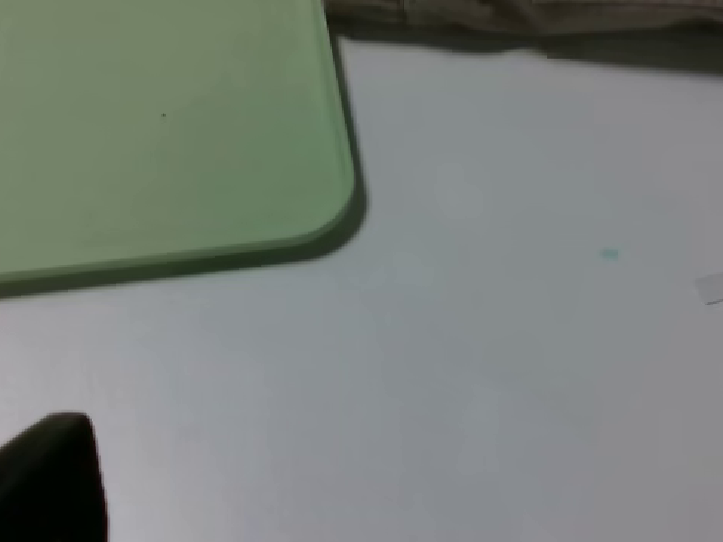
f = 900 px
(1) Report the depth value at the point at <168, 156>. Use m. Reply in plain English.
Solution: The z-distance from the camera to the point at <168, 156> is 0.409 metres.
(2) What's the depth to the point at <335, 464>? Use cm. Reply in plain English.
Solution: Seen from the camera, the point at <335, 464> lies at a depth of 34.5 centimetres.
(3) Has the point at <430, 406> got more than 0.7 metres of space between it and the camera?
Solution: no
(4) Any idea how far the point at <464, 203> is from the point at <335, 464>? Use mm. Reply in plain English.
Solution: The 3D distance between the point at <464, 203> and the point at <335, 464> comes to 132 millimetres.
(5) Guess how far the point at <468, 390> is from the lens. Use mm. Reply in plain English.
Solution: The z-distance from the camera to the point at <468, 390> is 361 millimetres.
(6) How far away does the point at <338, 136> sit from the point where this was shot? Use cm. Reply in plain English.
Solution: From the viewpoint of this photo, the point at <338, 136> is 41.4 centimetres away.
